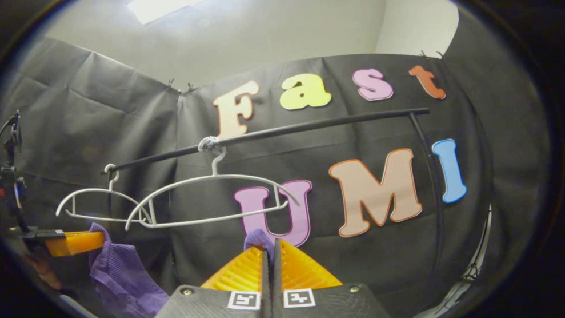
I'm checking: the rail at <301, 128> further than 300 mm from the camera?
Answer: Yes.
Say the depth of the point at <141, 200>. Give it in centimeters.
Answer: 56.5 cm.
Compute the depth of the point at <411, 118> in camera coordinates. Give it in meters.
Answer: 0.345 m.
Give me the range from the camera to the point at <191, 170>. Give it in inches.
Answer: 28.5 in.
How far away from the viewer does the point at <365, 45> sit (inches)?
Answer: 36.6 in.
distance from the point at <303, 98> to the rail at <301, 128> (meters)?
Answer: 0.502 m.
